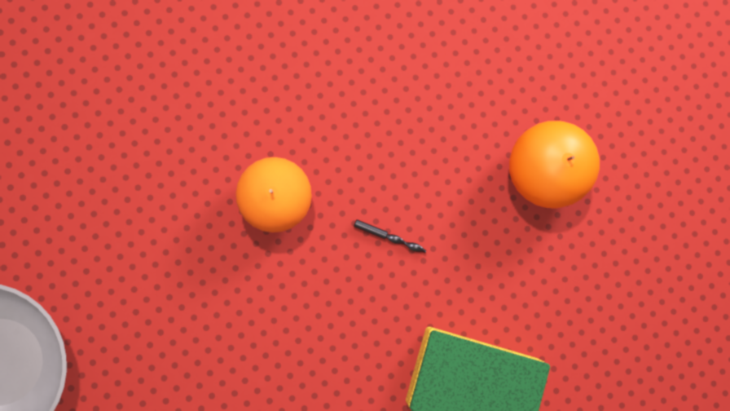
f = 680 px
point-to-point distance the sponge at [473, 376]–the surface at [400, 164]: 185 millimetres.
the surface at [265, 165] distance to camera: 525 millimetres.
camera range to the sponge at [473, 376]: 543 millimetres.
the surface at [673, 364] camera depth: 585 millimetres.
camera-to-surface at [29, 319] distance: 541 millimetres.
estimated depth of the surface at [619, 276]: 587 millimetres.
